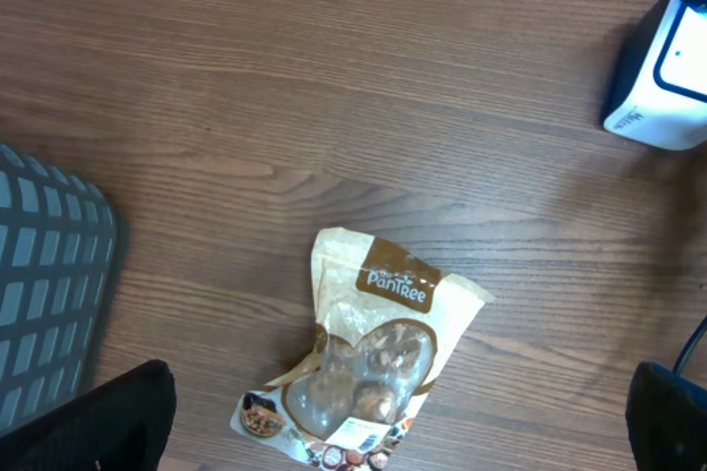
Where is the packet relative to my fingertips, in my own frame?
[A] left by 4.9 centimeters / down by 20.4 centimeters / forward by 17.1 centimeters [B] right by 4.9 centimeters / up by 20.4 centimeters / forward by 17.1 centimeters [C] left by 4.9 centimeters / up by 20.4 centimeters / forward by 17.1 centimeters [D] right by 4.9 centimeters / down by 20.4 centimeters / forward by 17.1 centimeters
A
